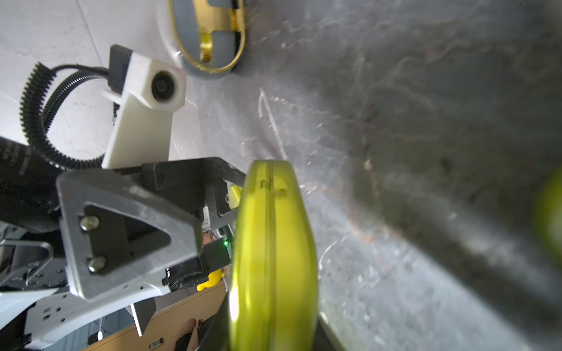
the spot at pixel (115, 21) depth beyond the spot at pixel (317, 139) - 28 cm.
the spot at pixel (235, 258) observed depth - 7 cm.
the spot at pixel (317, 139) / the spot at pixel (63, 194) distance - 14 cm.
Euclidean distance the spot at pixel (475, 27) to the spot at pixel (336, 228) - 10 cm.
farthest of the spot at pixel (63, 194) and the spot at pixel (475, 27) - The spot at pixel (63, 194).
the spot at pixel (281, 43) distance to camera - 14 cm.
